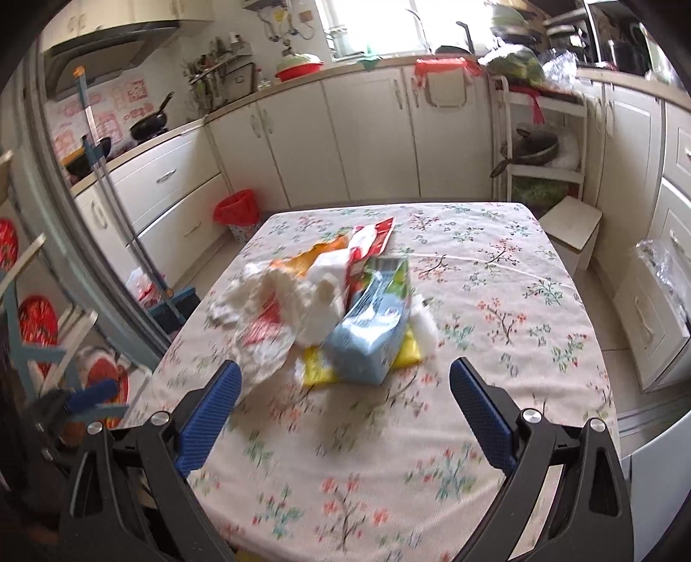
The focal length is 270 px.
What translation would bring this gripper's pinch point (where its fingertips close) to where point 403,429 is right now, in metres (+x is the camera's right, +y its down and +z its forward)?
(0.042, 0.068, 0.048)

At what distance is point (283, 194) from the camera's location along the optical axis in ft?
4.636

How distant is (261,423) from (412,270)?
0.235 metres

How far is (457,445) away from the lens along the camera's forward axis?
0.511 ft

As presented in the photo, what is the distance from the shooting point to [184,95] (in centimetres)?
131.9

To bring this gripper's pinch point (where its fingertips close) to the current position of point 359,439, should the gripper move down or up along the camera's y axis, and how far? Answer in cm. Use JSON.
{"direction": "down", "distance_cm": 7.7}

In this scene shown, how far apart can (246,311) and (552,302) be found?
1.131 ft

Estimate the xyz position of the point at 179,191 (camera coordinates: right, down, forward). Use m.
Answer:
(-0.856, -0.510, 1.115)

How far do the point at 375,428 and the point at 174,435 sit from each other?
0.156 m

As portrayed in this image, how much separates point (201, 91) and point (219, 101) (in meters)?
0.208

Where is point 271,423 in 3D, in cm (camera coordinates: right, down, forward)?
(-6.4, 11.4, 20.2)

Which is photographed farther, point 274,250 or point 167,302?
point 167,302

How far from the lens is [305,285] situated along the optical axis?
0.773ft

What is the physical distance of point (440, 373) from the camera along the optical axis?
206 mm

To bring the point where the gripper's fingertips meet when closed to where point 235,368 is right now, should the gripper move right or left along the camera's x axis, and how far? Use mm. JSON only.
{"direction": "left", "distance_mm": 48}

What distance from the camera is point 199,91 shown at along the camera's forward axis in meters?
1.303

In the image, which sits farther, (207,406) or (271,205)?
(271,205)

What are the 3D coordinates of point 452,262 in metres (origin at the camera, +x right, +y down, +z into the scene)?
(0.131, -0.033, 0.306)

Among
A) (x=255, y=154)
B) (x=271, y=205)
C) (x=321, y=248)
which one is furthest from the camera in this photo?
(x=271, y=205)

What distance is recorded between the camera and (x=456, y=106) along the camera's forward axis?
80.1cm

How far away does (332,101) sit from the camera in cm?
99.1

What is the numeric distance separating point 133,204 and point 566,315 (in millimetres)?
1416

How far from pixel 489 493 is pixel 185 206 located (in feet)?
4.958

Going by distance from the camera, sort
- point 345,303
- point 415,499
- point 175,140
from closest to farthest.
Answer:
point 415,499 → point 345,303 → point 175,140

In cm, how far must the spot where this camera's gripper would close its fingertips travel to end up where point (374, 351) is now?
6.1

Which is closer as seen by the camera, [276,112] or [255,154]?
[276,112]

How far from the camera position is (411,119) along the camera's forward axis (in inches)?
37.92
